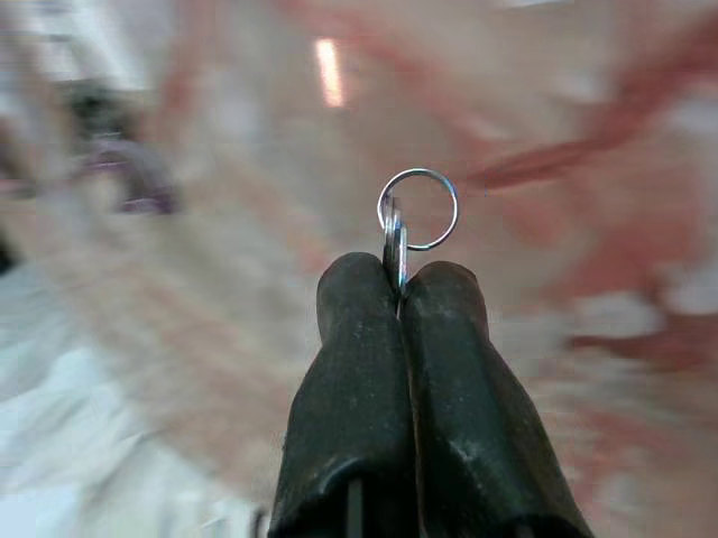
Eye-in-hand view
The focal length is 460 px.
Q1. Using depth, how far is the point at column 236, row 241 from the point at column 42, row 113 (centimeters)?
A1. 17.8cm

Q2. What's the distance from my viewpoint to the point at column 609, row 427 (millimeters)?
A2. 190mm

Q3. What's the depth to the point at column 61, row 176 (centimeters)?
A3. 35.6cm

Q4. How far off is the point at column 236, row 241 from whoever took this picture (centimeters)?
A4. 26.6cm

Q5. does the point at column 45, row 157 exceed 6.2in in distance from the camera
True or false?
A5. true

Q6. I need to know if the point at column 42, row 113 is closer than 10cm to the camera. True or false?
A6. false

